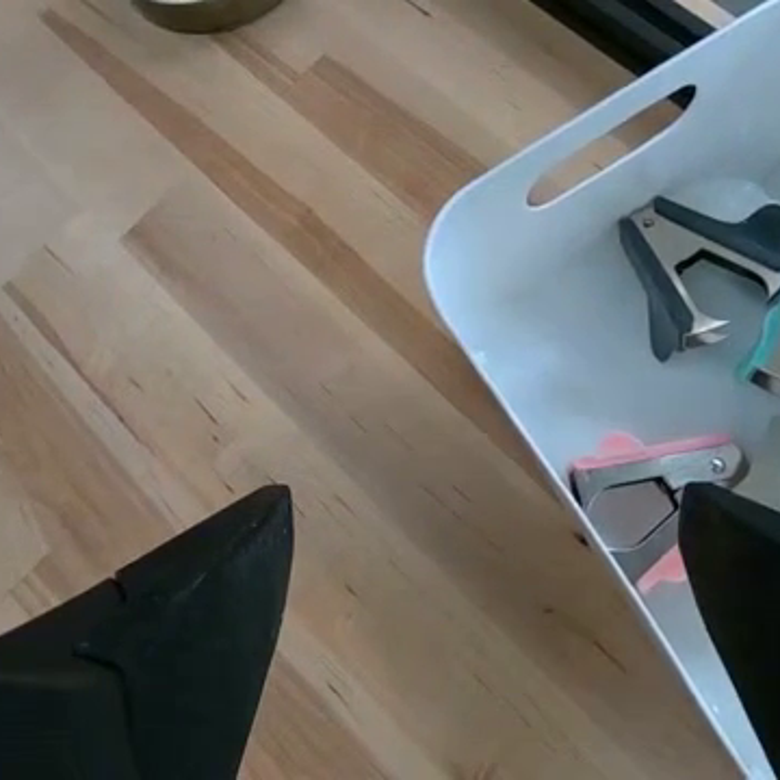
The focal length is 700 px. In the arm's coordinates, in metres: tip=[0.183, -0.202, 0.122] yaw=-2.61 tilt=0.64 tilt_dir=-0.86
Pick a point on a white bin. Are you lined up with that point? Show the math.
White bin: at (471, 239)
Spot straight below the gripper: (517, 547)
Error right in the image ~ -0.008 m
Error up in the image ~ 0.080 m
Image right, in the arm's axes = (cos(yaw), sin(yaw)) = (cos(-2.61), sin(-2.61)) = (-0.862, -0.507)
Image up, in the arm's axes = (-sin(yaw), cos(yaw)) = (0.507, -0.862)
Move = error right * image right + error up * image up = -0.008 * (-0.862, -0.507) + 0.080 * (0.507, -0.862) = (0.047, -0.065) m
Goal = tip + move = (0.183, -0.202) + (0.047, -0.065) = (0.230, -0.267) m
Length of the move = sqrt(0.047**2 + (-0.065)**2) = 0.080 m
Lined up (within 0.02 m)? 0.080 >= 0.02, so no
